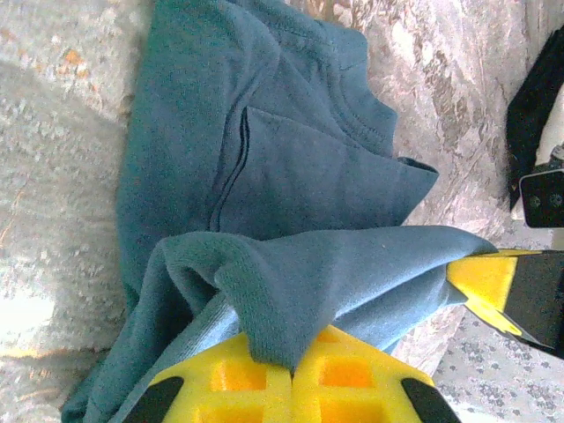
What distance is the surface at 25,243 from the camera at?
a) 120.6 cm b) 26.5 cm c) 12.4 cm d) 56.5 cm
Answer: c
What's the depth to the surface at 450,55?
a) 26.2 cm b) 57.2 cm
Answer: a
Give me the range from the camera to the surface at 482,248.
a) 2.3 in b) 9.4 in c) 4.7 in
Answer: b
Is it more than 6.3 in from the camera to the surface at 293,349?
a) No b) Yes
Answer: a
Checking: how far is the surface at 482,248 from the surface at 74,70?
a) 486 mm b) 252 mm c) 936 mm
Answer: b
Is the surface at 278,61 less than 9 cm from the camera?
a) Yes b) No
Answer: b
